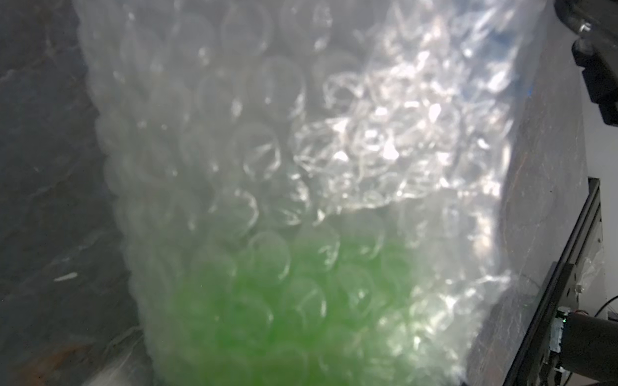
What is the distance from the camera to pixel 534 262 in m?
0.365

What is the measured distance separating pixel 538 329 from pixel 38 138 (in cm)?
45.9

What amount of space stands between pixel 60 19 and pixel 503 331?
37.6 cm

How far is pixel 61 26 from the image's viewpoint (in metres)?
0.094

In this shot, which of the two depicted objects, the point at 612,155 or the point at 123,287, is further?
the point at 612,155

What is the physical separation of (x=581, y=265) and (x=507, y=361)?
0.861ft

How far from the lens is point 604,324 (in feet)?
1.213

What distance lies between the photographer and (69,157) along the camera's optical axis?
0.315 ft

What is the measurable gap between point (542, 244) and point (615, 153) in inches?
10.49

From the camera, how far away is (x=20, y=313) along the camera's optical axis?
0.090 m

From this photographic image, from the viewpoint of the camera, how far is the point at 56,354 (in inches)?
3.74

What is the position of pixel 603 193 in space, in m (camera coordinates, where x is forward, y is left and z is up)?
(0.557, -0.492, -0.001)

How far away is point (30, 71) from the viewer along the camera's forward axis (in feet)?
0.295

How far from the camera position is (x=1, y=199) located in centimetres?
8.7

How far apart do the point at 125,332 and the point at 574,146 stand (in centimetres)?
56.6

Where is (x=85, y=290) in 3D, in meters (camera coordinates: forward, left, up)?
(0.099, 0.068, -0.028)

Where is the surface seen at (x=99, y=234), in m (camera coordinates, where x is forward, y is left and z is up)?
(0.101, 0.064, -0.012)

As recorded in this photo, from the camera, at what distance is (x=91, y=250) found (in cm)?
10.0

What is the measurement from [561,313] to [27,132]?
500mm
